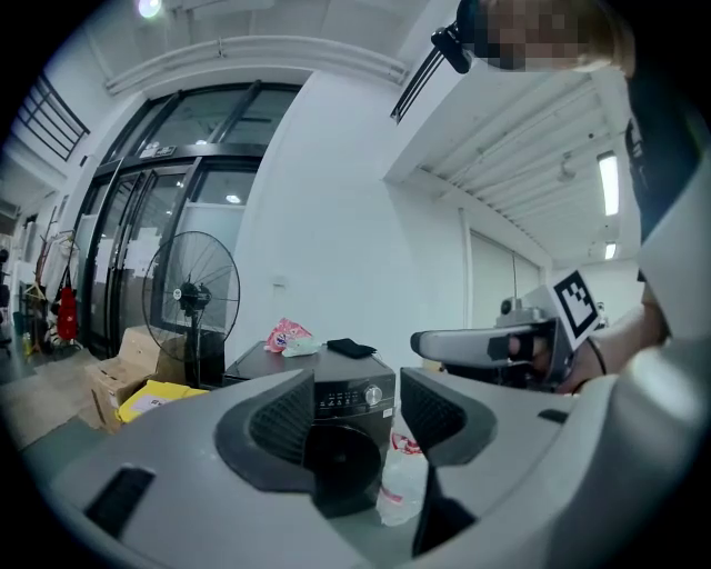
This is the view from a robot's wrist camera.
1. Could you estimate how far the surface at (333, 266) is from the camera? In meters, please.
Roughly 1.34 m.
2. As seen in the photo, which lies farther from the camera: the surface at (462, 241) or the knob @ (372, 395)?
The surface at (462, 241).
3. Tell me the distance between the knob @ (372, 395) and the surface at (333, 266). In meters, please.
Roughly 1.02 m.
